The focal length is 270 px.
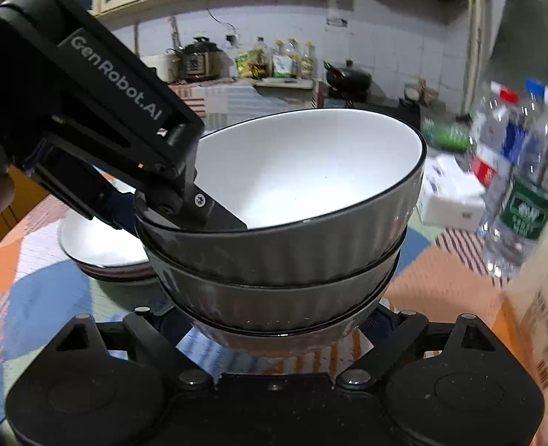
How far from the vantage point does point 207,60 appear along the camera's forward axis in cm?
137.6

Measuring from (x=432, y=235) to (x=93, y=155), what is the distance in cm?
36.3

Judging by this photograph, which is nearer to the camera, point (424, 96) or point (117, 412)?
point (117, 412)

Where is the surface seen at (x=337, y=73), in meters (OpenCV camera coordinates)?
(0.335, -0.800, 1.291)

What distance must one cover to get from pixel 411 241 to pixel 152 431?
33.2 cm

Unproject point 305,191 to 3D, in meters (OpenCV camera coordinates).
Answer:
(0.018, -0.018, 0.158)

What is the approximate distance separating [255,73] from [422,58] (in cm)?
104.7

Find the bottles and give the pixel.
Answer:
(526, 186)

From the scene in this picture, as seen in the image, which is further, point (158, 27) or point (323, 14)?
point (158, 27)

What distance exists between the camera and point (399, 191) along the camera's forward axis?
67 millimetres

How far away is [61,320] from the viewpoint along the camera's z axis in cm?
20.1

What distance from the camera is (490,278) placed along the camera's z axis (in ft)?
0.82

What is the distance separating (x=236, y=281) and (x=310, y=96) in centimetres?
130.6

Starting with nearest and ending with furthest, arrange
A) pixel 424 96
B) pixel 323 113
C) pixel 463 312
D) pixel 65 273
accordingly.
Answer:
1. pixel 323 113
2. pixel 463 312
3. pixel 65 273
4. pixel 424 96

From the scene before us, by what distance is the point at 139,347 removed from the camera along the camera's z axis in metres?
0.07

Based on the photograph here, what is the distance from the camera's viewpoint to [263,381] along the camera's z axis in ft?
0.18

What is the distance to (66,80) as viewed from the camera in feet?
0.16

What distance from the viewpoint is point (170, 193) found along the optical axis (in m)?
0.09
